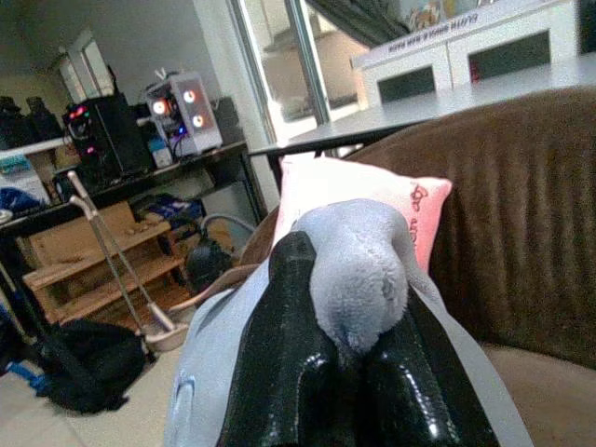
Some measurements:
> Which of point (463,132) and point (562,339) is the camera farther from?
point (463,132)
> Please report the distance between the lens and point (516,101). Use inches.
23.7 in
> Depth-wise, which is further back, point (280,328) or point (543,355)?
point (543,355)
